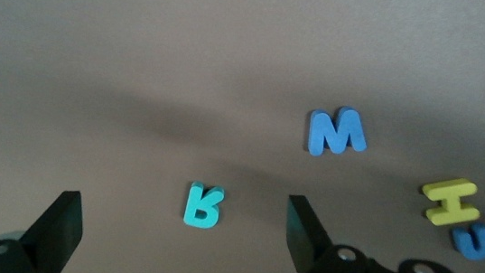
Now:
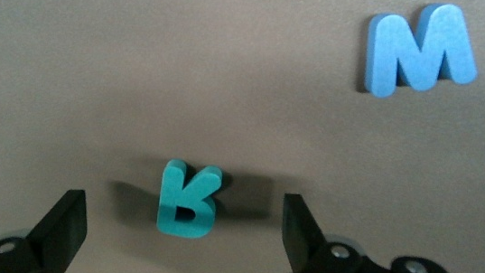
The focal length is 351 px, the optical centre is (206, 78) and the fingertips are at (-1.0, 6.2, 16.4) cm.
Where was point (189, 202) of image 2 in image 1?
[204, 207]
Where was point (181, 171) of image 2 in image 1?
[200, 189]
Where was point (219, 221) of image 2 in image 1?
[221, 218]
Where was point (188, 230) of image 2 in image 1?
[202, 223]
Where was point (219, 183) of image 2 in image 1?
[222, 197]
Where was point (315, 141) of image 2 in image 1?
[279, 176]
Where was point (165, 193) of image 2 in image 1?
[190, 201]
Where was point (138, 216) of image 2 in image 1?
[172, 213]
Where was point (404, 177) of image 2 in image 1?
[330, 198]
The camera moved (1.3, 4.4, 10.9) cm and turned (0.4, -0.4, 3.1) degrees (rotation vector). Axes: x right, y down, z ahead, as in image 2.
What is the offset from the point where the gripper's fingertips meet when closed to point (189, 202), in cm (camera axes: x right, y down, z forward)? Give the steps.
Same point in image 1: (204, 207)
Lens distortion: small
Corrected for the turn = (204, 207) rotated by (-0.4, 0.4, -3.1) degrees = (214, 210)
Parallax in x = 214 - 189 = 25 px
Pixels from centre = 214 - 206 = 8 px
Depth = (focal length × move right - pixels from centre × move ahead) / parallax = (351 × 1.3 - 8 × 10.9) / 25 = (456.3 - 87.2) / 25 = 369.1 / 25 = 14.8 cm
Right of the camera = (x - centre x) × depth / focal length = (189 - 206) × 14.8 / 351 = -0.7 cm
Down from the camera = (y - centre y) × depth / focal length = (202 - 78) × 14.8 / 351 = 5.2 cm
From the fingertips = (right, down, depth) - fingertips = (-0.7, 5.2, 14.8) - (-1.0, 6.2, 16.4) = (0.3, -1.0, -1.6) cm
Would closing now pinch that exact spot? maybe
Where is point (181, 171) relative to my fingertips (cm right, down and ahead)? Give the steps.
Same point in image 1: (200, 189)
Lens distortion: small
Corrected for the turn = (200, 189) rotated by (-0.4, 0.4, -3.1) degrees = (209, 192)
Parallax in x = 209 - 181 = 28 px
Pixels from centre = 209 - 206 = 3 px
Depth = (focal length × move right - pixels from centre × move ahead) / parallax = (351 × 1.3 - 3 × 10.9) / 28 = (456.3 - 32.7) / 28 = 423.6 / 28 = 15.1 cm
Right of the camera = (x - centre x) × depth / focal length = (181 - 206) × 15.1 / 351 = -1.1 cm
Down from the camera = (y - centre y) × depth / focal length = (171 - 78) × 15.1 / 351 = 4.0 cm
From the fingertips = (right, down, depth) - fingertips = (-1.1, 4.0, 15.1) - (-1.0, 6.2, 16.4) = (-0.1, -2.2, -1.3) cm
Would closing now pinch that exact spot? no
